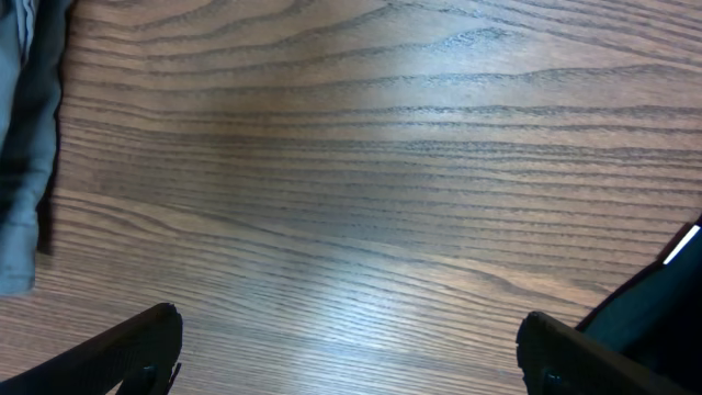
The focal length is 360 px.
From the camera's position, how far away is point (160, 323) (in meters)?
0.086

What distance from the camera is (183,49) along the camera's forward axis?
0.556 ft

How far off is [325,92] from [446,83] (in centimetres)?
5.9

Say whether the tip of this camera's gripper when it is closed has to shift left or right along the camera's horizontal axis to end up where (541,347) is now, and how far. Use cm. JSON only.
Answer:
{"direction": "right", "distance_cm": 4.6}

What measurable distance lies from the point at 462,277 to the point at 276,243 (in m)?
0.109

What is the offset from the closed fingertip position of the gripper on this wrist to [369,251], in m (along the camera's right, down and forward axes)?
(0.010, -0.003, 0.108)

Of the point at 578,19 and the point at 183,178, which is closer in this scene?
the point at 578,19

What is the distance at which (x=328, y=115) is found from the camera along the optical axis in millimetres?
179

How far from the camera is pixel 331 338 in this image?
22.4 centimetres

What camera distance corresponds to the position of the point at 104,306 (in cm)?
21.8

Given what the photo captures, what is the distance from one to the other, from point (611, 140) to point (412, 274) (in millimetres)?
125

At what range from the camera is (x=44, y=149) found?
0.179 m

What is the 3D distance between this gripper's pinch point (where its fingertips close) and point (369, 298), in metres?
0.122

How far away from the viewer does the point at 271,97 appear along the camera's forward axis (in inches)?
6.94

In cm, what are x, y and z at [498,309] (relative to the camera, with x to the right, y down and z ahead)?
(8.8, 6.8, 21.5)

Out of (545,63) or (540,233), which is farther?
(540,233)

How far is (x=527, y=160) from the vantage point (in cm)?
18.5

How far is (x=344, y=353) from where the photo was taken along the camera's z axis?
227 mm

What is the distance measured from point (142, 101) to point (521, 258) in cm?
22.1

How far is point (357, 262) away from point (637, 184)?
157 millimetres

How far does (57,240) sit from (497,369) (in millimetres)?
280

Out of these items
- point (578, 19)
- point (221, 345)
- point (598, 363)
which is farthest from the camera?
point (221, 345)

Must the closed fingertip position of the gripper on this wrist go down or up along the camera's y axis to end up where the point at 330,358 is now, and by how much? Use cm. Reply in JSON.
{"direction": "down", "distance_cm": 6.9}

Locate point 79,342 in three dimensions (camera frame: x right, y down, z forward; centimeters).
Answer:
(-17.7, 9.3, 22.8)

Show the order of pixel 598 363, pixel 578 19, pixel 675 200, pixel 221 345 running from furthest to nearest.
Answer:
1. pixel 221 345
2. pixel 675 200
3. pixel 578 19
4. pixel 598 363

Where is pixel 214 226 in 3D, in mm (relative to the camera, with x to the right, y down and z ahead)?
(-78, 16, 200)

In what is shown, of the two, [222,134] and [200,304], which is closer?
[222,134]
